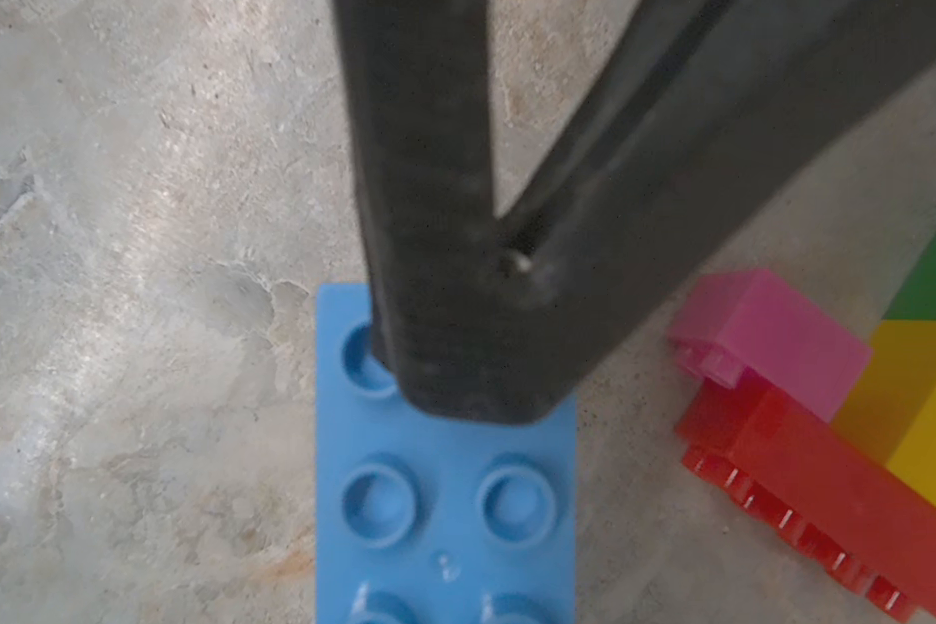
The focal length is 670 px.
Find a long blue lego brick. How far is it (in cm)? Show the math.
Position in the image: (445, 549)
Edges: (316, 563), (575, 565)
Apparent size = sqrt((575 - 316)^2 + (565 - 563)^2) = 259 px
Physical size: about 3.3 cm
Distance = focal length * physical size / apparent size = 670 * 3.3 / 259 = 8.5 cm
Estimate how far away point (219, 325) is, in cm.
18.2
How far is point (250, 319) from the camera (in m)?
0.182
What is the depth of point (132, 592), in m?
0.178
